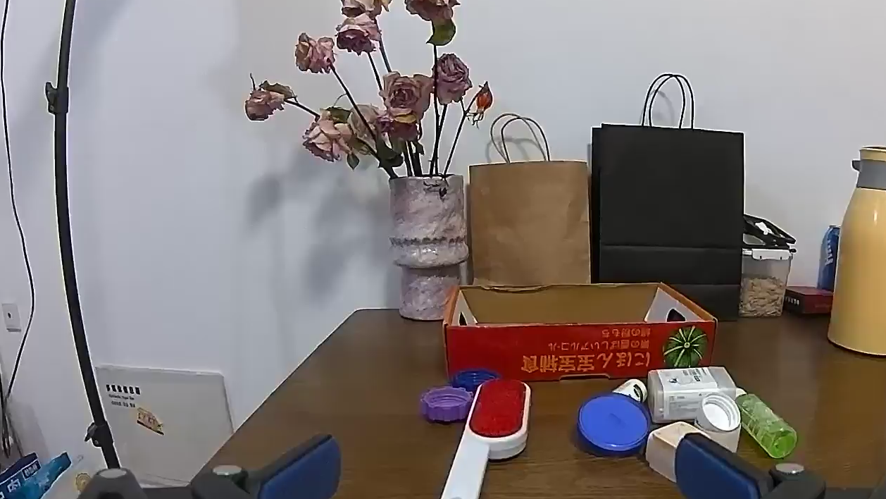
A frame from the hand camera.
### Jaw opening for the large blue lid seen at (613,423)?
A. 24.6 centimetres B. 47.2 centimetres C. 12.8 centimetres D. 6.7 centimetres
D.

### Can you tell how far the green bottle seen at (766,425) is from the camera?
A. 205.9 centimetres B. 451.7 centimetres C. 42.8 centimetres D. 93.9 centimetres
C.

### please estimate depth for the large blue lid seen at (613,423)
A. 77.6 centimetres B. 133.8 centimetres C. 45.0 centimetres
C.

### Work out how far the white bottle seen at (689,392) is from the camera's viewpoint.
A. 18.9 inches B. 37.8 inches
A.

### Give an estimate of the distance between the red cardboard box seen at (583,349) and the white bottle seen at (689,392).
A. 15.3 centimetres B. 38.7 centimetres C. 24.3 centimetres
A.

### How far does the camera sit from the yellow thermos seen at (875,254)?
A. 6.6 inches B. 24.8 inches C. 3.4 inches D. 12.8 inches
B.

